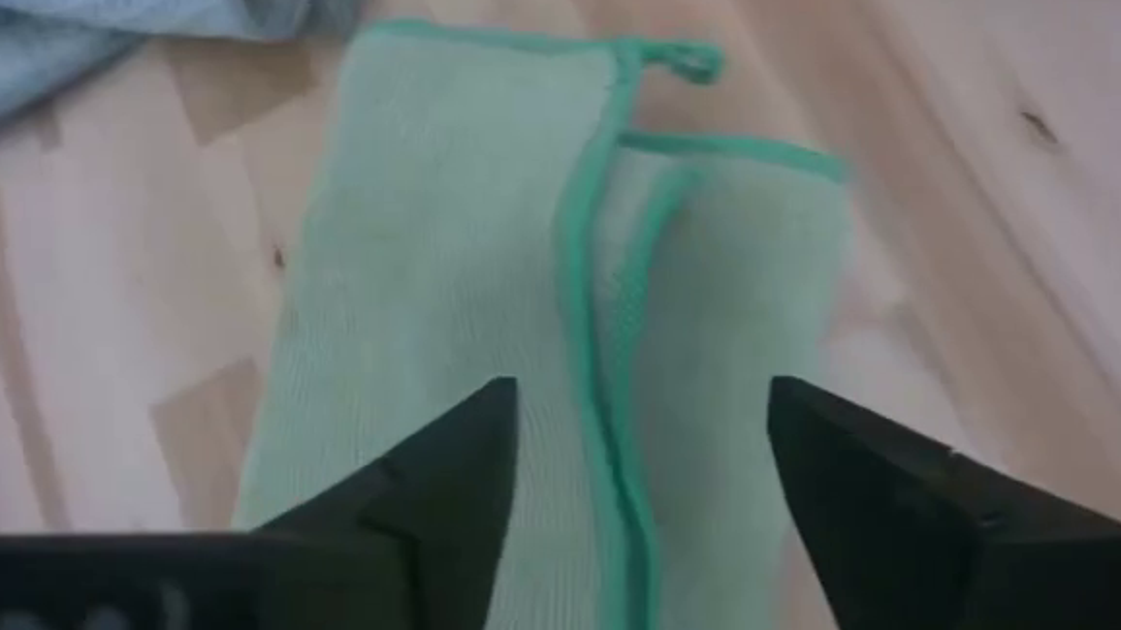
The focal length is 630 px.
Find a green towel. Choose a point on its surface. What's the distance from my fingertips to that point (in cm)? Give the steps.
Where the fingertips would meet: pixel (643, 397), depth ≈ 10.9 cm
Green towel: pixel (542, 287), depth ≈ 17.1 cm
Forward = object depth - fingertip depth = 17.1 - 10.9 = 6.2 cm
Right of the fingertips ≈ -2.1 cm
Down from the fingertips ≈ -1.9 cm
Distance = √(forward² + right² + down²) = √(6.2² + (-2.1)² + (-1.9)²) = 6.8 cm
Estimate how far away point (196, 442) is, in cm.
19.3
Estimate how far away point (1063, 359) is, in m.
0.173
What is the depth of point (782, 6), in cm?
19.9
